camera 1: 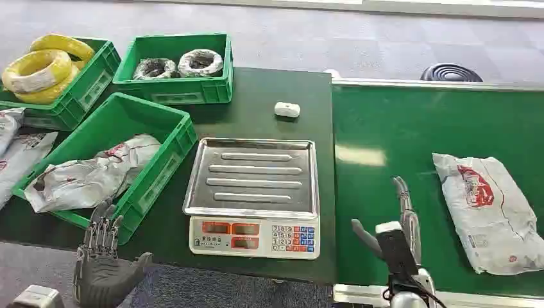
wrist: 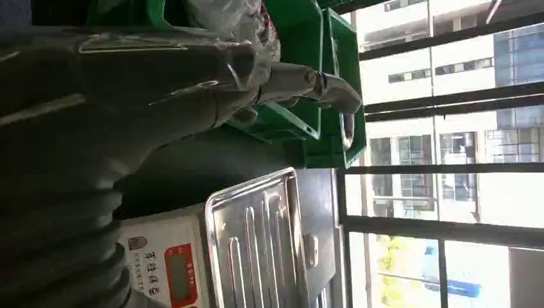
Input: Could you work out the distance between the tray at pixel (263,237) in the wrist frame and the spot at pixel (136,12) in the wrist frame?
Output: 35.2 cm
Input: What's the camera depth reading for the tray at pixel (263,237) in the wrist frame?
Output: 45.3 cm
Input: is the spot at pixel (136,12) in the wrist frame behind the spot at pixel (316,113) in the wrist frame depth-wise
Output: no
